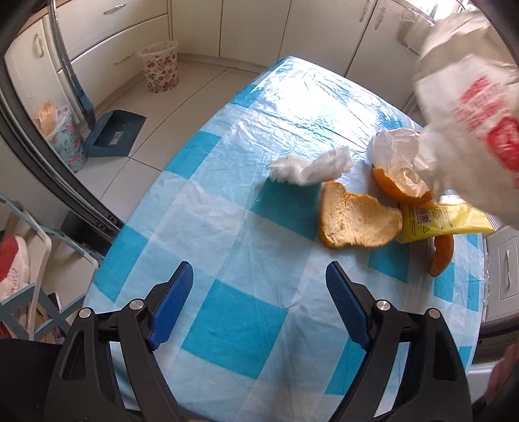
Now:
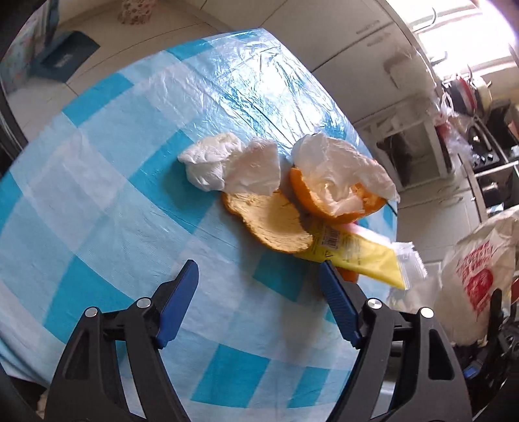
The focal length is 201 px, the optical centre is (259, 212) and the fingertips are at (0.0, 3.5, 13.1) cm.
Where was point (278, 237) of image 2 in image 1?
[378, 230]
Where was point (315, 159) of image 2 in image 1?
[387, 154]
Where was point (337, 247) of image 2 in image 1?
[430, 220]
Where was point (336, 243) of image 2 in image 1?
[429, 218]
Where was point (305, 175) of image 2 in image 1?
[385, 170]
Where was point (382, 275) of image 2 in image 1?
[472, 227]
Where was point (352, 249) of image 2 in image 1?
[442, 217]
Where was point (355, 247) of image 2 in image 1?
[444, 215]
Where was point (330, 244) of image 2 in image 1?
[424, 221]
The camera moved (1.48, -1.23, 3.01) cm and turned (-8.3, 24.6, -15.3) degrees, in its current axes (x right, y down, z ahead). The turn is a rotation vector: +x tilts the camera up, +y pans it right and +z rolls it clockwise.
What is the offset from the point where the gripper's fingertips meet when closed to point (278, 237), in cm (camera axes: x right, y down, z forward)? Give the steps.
Match in image 1: (378, 230)
Lens distortion: too large to triangulate
Depth ≈ 14.7 cm
Right of the camera = (x - centre x) * depth / focal length = (278 - 259) * 14.7 / 201 = 1.4 cm
Down from the camera = (y - centre y) * depth / focal length = (237 - 212) * 14.7 / 201 = 1.8 cm
From the fingertips = (right, down, depth) - fingertips = (1.4, 1.8, 14.7) - (0.0, 3.5, 13.1) = (1.4, -1.7, 1.6) cm
Between the fingers? no
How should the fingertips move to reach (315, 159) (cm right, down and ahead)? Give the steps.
Match in image 1: (387, 154)
Lens distortion: too large to triangulate
Depth ≈ 17.4 cm
Right of the camera ≈ 5.2 cm
Down from the camera ≈ -4.9 cm
From the fingertips = (right, down, depth) - fingertips = (5.2, -4.9, 17.4) - (0.0, 3.5, 13.1) = (5.2, -8.4, 4.3) cm
Between the fingers? no
